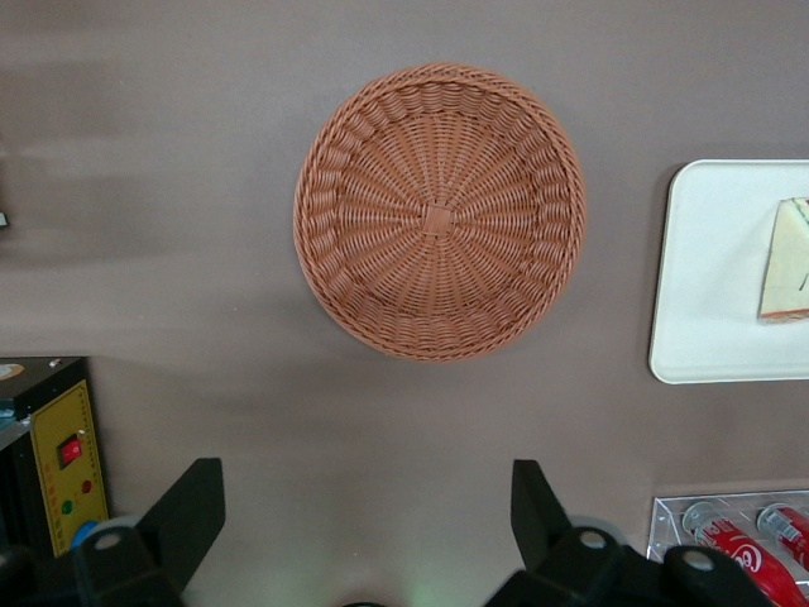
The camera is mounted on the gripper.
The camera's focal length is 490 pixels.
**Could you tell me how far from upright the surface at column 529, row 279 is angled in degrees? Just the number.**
39

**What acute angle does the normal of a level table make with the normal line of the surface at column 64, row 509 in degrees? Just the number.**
89

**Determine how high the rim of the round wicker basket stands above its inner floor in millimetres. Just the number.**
49

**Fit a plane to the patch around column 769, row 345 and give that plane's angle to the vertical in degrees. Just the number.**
90

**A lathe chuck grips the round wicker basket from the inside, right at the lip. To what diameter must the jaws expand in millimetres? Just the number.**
274

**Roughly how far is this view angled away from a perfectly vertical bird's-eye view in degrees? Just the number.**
14

